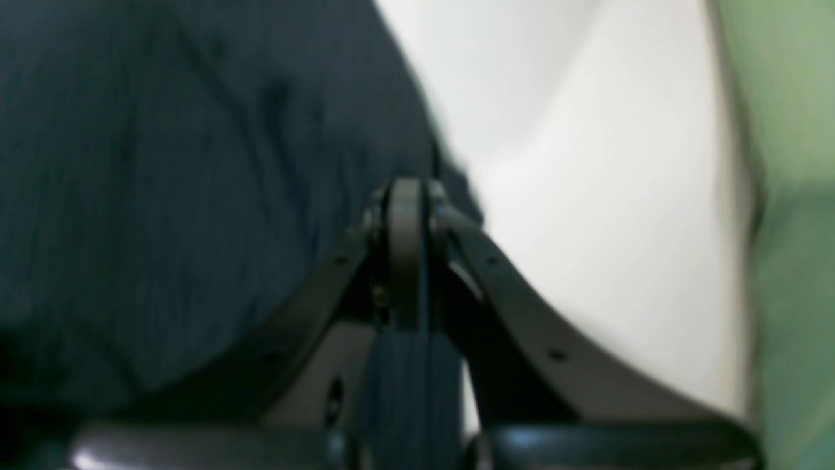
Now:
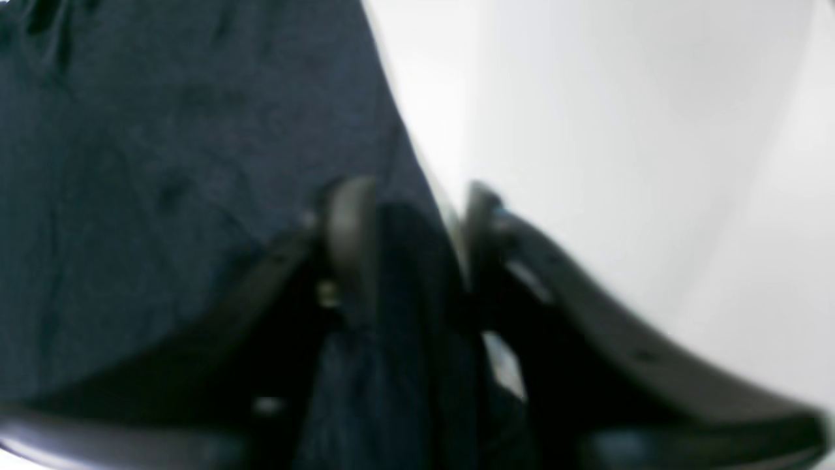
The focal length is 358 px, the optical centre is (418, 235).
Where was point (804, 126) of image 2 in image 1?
[603, 29]
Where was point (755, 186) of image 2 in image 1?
[577, 60]
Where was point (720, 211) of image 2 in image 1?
[559, 74]
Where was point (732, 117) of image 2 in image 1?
[565, 24]
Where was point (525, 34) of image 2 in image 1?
out of view
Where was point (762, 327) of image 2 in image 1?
[583, 132]
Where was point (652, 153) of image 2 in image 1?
[522, 45]
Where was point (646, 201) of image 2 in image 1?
[519, 70]
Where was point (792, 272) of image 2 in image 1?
[598, 104]
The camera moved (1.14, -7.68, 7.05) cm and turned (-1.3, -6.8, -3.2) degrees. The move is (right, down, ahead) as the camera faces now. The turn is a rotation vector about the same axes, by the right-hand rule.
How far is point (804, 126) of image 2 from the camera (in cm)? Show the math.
Match in image 1: (603, 29)
Lens distortion: small
With the camera's turn undone = (603, 29) rotated by (1.3, 6.8, 3.2) degrees = (677, 15)
Parallax in x = 677 - 804 = -127 px
Pixels from centre = 677 - 418 = 259 px
Depth = (focal length * move right - pixels from centre * move ahead) / parallax = (358 * 1.14 - 259 * 7.05) / (-127) = (408.12 - 1825.95) / (-127) = -1417.83 / (-127) = 11.2 cm
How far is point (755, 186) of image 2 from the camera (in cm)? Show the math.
Match in image 1: (577, 60)
Lens distortion: small
With the camera's turn undone = (577, 60) rotated by (1.3, 6.8, 3.2) degrees = (644, 49)
Parallax in y = 49 - 186 = -137 px
Pixels from centre = 49 - 235 = -186 px
Depth = (focal length * move down - pixels from centre * move ahead) / parallax = (358 * (-7.68) - (-186) * 7.05) / (-137) = (-2749.44 - (-1311.3)) / (-137) = -1438.14 / (-137) = 10.5 cm
